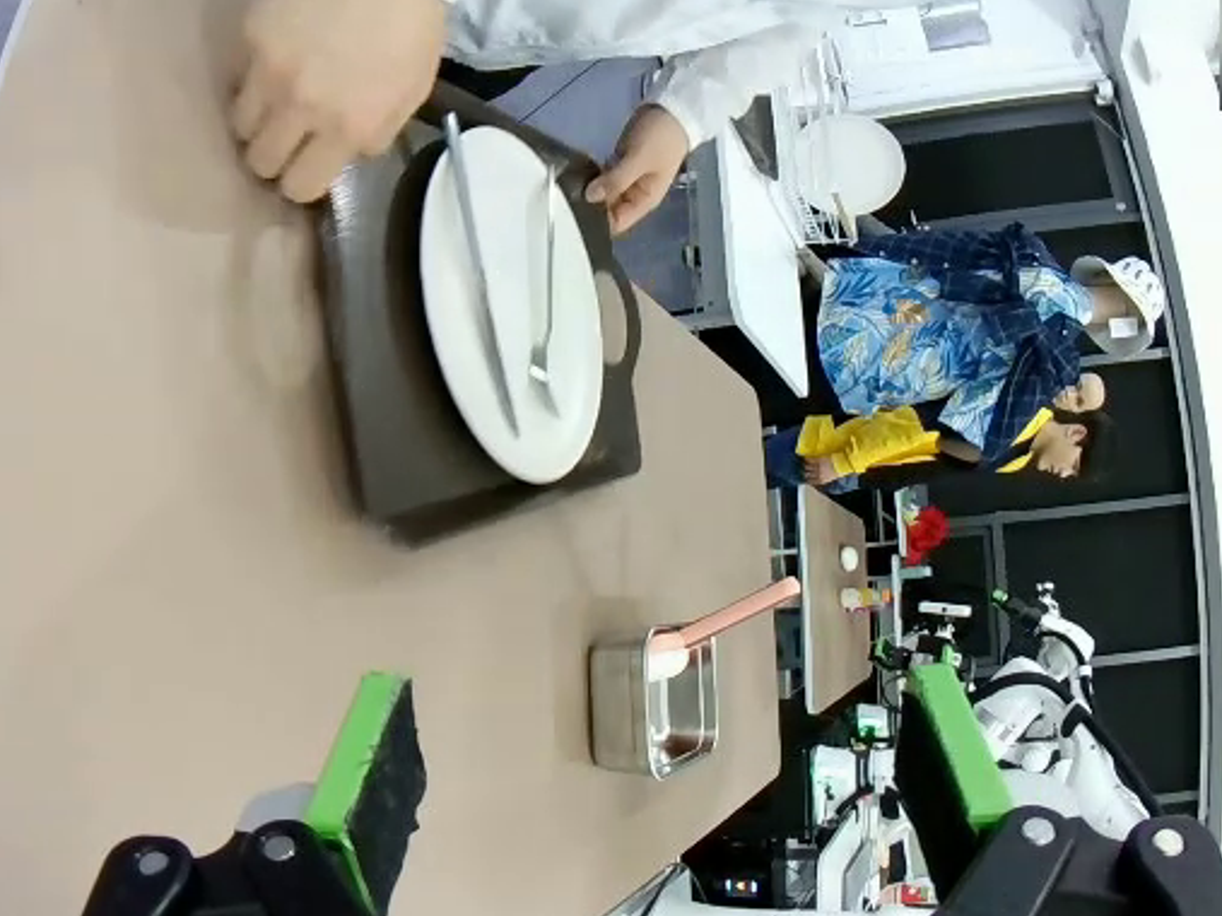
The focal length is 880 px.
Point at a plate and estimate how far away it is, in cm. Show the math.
Pixel: (541, 451)
Opposite edges: (476, 128), (547, 482)
Apparent size = sqrt((547 - 476)**2 + (482 - 128)**2) = 361 px
Real size ~ 23.8 cm
Distance from the camera = focal length * real size / apparent size = 880 * 23.8 / 361 = 58.0 cm
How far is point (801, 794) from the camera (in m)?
1.98
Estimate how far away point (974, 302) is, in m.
1.95
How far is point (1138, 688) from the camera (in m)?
4.08
